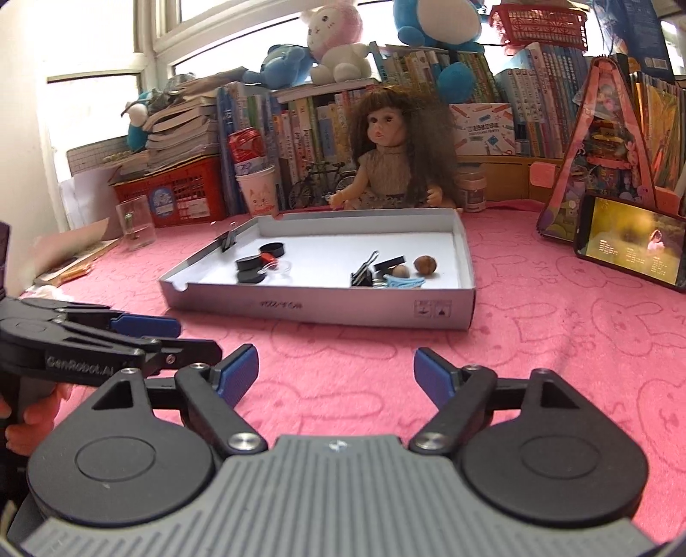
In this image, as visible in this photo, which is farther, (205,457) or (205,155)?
(205,155)

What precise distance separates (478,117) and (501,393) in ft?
1.792

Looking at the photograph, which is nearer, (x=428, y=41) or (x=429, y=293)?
(x=429, y=293)

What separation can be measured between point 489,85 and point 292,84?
420mm

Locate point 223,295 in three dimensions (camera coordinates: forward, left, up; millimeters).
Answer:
(275, 104, -21)

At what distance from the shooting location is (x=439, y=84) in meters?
0.494

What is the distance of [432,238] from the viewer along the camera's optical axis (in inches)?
15.74

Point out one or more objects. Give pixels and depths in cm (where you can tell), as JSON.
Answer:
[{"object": "phone", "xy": [630, 244]}, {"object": "grey cardboard tray", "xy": [326, 306], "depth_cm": 24.9}, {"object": "glass", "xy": [135, 223]}, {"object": "doll", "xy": [397, 150], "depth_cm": 47.5}]

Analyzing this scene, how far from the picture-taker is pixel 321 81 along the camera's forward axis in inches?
22.79

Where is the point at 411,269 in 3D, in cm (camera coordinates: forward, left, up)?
(33.1, -7.6, 0.3)

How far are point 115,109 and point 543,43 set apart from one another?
1.135 meters

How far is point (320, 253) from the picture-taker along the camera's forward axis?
1.324 feet

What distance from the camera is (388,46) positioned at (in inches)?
20.51

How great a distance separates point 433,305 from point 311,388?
0.341 ft

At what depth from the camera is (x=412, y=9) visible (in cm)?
45.0

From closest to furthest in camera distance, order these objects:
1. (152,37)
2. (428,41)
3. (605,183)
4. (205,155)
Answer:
(605,183) → (428,41) → (205,155) → (152,37)

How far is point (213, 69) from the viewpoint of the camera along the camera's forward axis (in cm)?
77.7

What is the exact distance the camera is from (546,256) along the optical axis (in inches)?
12.54
